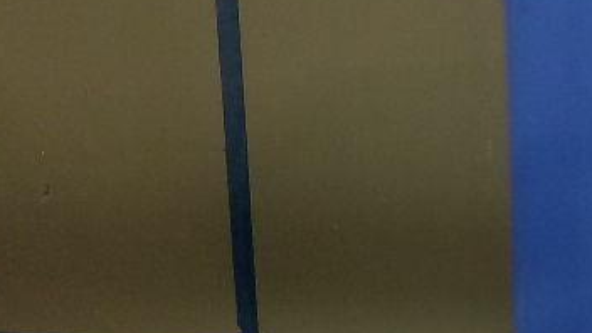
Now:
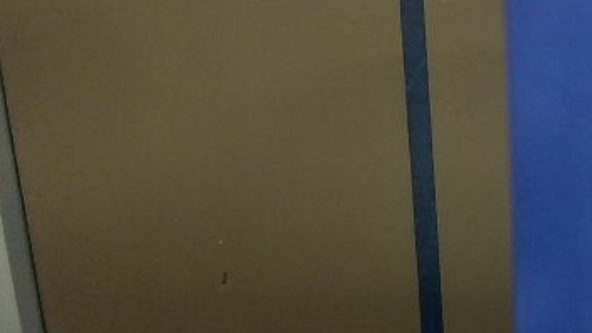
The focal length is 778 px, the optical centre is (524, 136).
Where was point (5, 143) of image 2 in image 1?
out of view
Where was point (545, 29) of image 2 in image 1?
moved
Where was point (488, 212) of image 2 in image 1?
[295, 134]
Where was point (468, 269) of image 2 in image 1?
[276, 189]
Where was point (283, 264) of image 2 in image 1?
[101, 178]
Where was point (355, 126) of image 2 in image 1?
[169, 45]
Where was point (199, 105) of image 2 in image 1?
[21, 18]
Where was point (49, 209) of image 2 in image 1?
out of view
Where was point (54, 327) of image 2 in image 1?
out of view
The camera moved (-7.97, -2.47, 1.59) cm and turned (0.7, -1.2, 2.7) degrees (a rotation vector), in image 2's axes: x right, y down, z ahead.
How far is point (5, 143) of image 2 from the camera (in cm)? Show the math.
In image 1: out of view, so can't triangulate
Estimated depth ≈ 35.1 cm
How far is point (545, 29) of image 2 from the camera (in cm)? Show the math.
In image 1: it moved, so can't triangulate
Estimated depth ≈ 9.2 cm
